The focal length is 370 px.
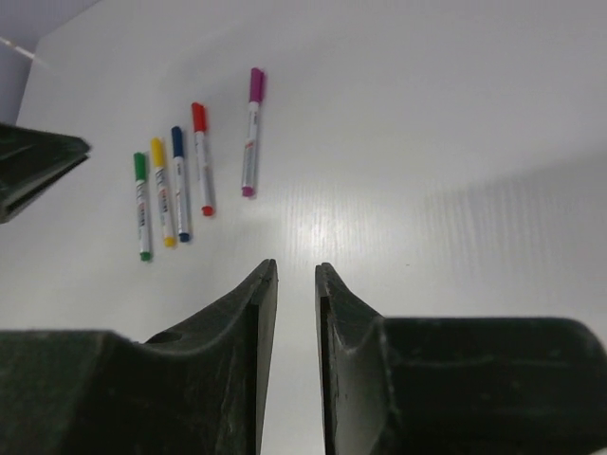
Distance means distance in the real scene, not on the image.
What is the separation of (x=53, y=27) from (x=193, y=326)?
2.790ft

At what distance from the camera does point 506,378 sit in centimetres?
3.1

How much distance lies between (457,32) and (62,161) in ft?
1.083

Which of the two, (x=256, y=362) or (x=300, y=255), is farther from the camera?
(x=300, y=255)

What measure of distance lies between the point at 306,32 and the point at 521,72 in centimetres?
21.0

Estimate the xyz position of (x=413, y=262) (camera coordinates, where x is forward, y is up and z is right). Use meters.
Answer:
(0.269, -0.027, 0.074)

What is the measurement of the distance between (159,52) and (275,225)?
0.334 metres

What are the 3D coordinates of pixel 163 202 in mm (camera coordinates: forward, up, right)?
(406, 24, -160)

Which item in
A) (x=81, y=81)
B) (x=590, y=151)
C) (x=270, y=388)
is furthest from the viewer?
(x=81, y=81)

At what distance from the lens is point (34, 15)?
662mm

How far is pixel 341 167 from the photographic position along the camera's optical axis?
12.50 inches

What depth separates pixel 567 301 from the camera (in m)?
0.219

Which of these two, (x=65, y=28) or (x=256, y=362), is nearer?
(x=256, y=362)

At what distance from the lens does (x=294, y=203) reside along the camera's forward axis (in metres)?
0.331

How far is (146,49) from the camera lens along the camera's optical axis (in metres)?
0.518

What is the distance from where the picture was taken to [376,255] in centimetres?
28.3

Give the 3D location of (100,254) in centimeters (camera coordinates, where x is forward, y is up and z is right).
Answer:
(45.0, -3.6, -25.6)

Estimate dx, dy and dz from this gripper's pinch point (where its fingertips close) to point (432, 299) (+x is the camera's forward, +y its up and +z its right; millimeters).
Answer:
(107, -34, 87)

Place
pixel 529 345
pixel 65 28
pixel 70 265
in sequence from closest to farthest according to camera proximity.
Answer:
pixel 529 345 → pixel 70 265 → pixel 65 28

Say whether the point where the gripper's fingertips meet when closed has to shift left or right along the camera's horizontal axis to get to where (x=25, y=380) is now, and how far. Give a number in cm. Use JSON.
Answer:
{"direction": "left", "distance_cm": 2.1}

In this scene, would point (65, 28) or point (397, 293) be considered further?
point (65, 28)

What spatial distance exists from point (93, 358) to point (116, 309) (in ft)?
1.422

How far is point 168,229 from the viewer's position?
39.2cm

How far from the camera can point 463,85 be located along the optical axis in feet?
0.930

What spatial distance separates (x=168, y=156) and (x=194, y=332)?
1.303ft

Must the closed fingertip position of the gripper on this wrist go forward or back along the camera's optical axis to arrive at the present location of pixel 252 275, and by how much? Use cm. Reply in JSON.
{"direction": "back", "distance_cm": 2.4}

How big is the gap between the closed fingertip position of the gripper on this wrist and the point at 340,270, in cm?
14.8
